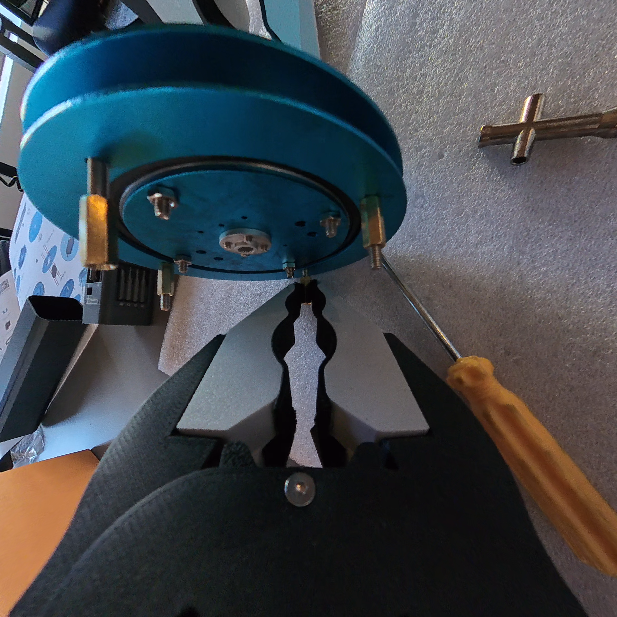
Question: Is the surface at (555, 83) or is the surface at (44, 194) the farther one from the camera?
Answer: surface at (555, 83)

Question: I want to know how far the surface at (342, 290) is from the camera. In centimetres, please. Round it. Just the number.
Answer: 14

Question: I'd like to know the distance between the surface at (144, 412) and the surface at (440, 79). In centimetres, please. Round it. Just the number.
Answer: 19

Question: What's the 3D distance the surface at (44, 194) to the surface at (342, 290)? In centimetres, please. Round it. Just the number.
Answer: 12

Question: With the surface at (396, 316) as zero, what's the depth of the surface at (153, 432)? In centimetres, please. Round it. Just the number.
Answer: -6

